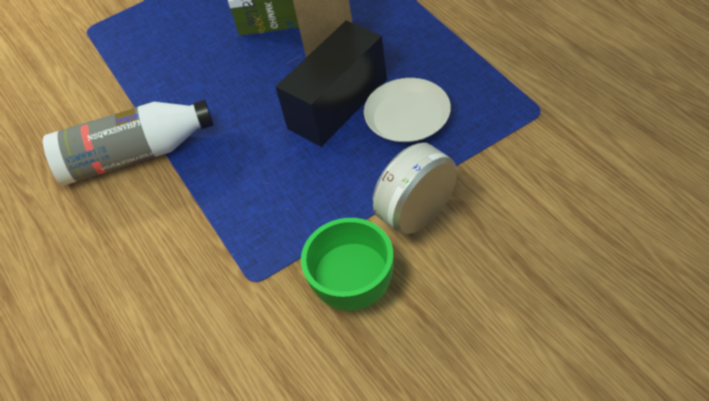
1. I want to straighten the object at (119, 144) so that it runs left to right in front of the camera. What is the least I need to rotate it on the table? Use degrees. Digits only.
17
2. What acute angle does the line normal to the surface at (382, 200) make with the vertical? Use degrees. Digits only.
64
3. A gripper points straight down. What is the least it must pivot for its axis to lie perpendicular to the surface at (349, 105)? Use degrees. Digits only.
90
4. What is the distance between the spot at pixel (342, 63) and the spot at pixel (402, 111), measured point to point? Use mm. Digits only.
87
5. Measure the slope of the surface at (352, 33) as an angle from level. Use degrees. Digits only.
0
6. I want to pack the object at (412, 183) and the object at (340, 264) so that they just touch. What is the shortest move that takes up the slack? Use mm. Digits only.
9
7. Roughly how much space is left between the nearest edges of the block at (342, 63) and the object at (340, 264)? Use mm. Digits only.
124
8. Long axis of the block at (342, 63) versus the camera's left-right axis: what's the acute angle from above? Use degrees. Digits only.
52
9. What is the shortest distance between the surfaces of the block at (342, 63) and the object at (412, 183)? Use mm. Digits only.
120
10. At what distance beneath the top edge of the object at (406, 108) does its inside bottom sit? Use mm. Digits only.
11
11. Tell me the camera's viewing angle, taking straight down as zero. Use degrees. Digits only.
37
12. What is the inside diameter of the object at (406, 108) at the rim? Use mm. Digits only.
90
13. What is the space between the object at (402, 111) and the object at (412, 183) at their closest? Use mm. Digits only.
49
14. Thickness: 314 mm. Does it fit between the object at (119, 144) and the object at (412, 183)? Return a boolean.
False
